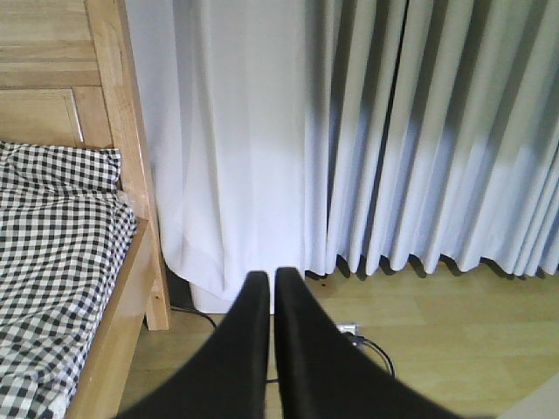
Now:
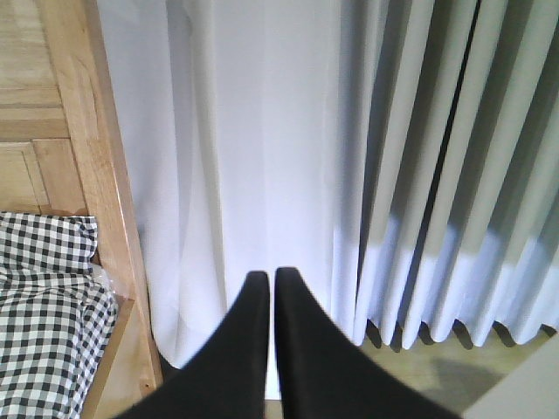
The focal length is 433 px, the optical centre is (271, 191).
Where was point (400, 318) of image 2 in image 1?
[364, 250]
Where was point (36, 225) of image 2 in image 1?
[74, 155]
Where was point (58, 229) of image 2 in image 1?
[91, 158]
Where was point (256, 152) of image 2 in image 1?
[242, 101]
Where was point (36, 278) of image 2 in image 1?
[76, 192]
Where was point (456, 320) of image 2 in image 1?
[410, 255]
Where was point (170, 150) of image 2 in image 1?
[175, 101]
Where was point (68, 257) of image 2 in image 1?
[99, 179]
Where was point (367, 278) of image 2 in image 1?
[335, 213]
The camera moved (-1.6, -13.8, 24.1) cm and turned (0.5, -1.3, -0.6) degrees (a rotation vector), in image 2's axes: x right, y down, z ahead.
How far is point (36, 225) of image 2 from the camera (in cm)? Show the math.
Same point in image 1: (74, 155)
Lens distortion: small
Corrected for the turn = (74, 155) rotated by (-0.5, 1.3, 0.6) degrees = (86, 157)
Disparity in y = 157 − 225 = -68 px
Pixels from centre = 157 − 191 = -34 px
Depth = (focal length × move down − pixels from centre × move ahead) ÷ disparity = (433 × (-13.8) − (-34) × 24.1) ÷ (-68) = (-5975.4 − (-819.4)) ÷ (-68) = -5156 ÷ (-68) = 75.8 cm
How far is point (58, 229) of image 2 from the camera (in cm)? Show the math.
Same point in image 1: (91, 158)
Lens distortion: small
Corrected for the turn = (91, 158) rotated by (-0.5, 1.3, 0.6) degrees = (103, 160)
Disparity in y = 160 − 229 = -69 px
Pixels from centre = 160 − 191 = -31 px
Depth = (focal length × move down − pixels from centre × move ahead) ÷ disparity = (433 × (-13.8) − (-31) × 24.1) ÷ (-69) = (-5975.4 − (-747.1)) ÷ (-69) = -5228.3 ÷ (-69) = 75.8 cm
